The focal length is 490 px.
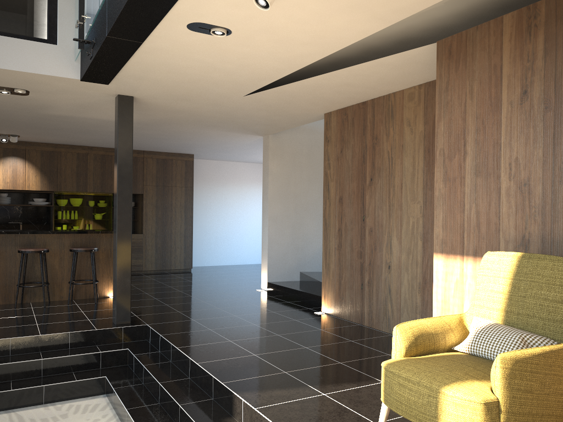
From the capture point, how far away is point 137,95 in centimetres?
575

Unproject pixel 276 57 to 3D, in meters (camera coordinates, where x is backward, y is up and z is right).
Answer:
(-4.28, 1.41, -0.04)

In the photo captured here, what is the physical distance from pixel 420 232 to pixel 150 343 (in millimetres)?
3239

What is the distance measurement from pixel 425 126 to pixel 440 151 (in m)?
1.31

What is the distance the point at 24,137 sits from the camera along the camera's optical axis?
9.01m

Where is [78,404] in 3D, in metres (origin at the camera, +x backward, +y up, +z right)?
(-4.70, -1.80, -1.96)

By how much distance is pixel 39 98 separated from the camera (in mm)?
5949

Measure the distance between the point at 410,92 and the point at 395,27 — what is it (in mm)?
957

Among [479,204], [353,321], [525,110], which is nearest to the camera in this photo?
[525,110]

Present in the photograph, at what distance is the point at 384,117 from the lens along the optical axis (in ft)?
18.2

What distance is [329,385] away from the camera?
3.75 meters

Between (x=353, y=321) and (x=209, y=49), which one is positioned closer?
(x=209, y=49)

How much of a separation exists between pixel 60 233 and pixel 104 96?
2.36m

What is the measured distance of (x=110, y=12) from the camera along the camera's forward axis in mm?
3659

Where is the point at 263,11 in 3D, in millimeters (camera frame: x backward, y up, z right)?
(-3318, 1405, -122)

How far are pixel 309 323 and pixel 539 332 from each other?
340 centimetres

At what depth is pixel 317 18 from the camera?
3427mm

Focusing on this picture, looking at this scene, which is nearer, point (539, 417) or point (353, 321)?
point (539, 417)

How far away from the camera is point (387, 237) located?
18.0 ft

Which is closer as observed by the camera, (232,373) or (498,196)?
(498,196)

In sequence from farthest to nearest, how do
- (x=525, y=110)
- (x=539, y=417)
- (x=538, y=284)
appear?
(x=525, y=110) → (x=538, y=284) → (x=539, y=417)

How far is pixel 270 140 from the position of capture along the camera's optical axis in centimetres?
842

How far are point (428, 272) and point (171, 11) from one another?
11.2 feet
